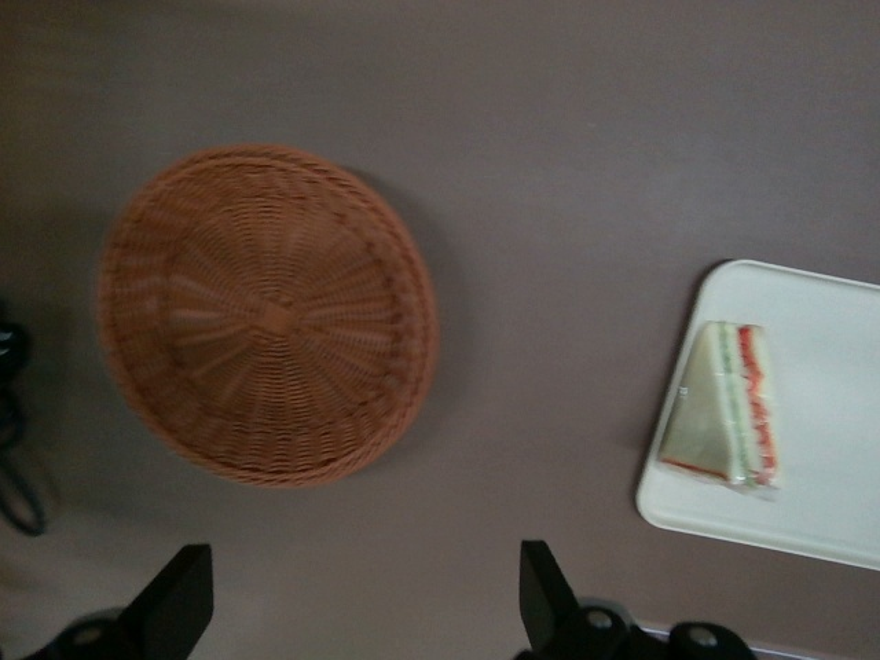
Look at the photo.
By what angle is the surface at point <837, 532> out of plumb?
89°

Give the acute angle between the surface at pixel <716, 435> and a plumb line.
5°

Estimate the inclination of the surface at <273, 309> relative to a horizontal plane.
1°

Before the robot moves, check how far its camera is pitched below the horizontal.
78°

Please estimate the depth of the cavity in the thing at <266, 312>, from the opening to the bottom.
4.0 cm

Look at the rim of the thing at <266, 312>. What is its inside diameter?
27.5 cm

